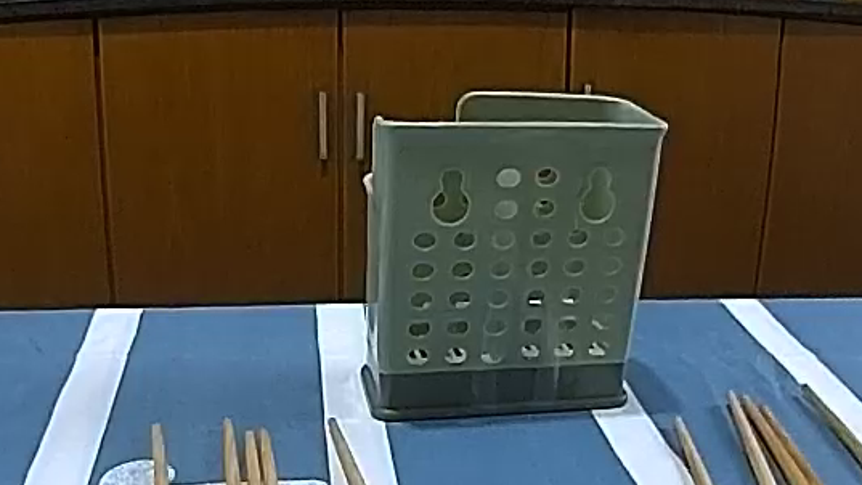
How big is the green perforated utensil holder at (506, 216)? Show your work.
Real size ≈ 15.5 cm
Edges: (509, 412), (518, 94)
Apparent size = √((518 - 509)² + (412 - 94)²) = 318 px
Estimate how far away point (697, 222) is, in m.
1.674
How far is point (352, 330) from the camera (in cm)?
56.5
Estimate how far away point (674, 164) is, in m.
1.631
